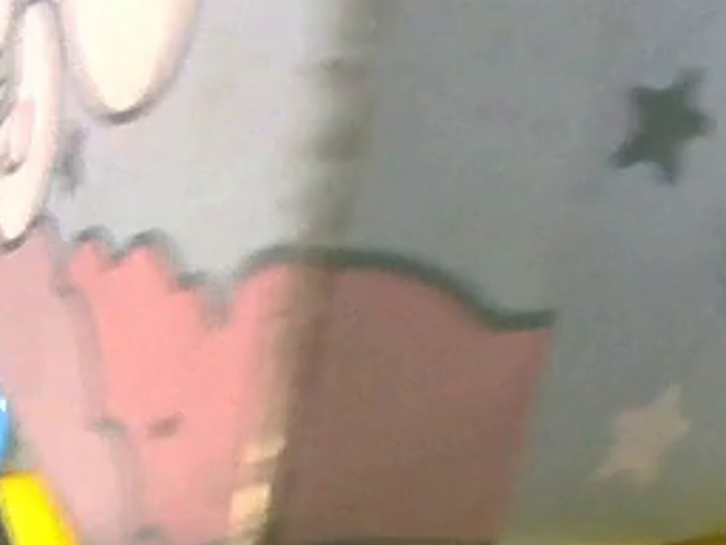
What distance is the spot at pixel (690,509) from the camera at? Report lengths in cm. 7.6
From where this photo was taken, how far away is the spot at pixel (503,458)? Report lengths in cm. 6.5
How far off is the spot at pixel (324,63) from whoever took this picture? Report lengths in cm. 5.2
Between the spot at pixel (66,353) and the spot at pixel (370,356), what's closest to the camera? spot at pixel (370,356)
